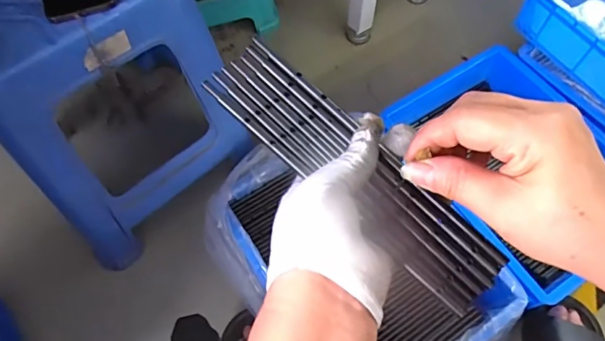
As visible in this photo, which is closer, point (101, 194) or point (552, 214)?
point (552, 214)

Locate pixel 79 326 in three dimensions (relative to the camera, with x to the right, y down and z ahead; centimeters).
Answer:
(-35.8, 25.1, 73.3)

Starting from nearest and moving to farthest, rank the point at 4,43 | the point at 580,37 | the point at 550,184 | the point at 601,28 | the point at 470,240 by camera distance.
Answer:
the point at 550,184 < the point at 470,240 < the point at 4,43 < the point at 580,37 < the point at 601,28

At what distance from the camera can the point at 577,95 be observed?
845 millimetres

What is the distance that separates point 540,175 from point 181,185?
24.37 inches

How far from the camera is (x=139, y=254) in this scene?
79.3cm

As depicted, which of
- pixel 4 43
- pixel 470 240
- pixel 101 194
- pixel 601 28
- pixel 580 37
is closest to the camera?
pixel 470 240

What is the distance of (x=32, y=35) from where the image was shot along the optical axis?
1.561ft

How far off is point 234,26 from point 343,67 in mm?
265

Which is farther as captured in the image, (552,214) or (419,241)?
(419,241)

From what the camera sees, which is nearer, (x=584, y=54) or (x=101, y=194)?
(x=101, y=194)

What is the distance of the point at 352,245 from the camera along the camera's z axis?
0.809 ft

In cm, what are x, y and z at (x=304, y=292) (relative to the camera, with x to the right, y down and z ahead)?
(0.1, 6.1, 22.8)

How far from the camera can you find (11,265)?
0.76 metres

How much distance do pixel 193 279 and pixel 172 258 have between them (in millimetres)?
54

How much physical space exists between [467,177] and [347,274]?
0.08 meters

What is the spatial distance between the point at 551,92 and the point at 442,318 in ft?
1.59

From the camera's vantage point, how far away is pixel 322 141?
307 mm

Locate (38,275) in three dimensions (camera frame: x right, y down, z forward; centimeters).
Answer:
(-43.3, 17.2, 75.0)

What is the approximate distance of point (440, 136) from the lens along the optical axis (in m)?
0.25

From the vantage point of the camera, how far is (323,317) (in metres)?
0.23

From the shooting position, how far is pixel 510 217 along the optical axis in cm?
23.2

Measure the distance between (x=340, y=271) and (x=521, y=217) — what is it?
0.312 ft
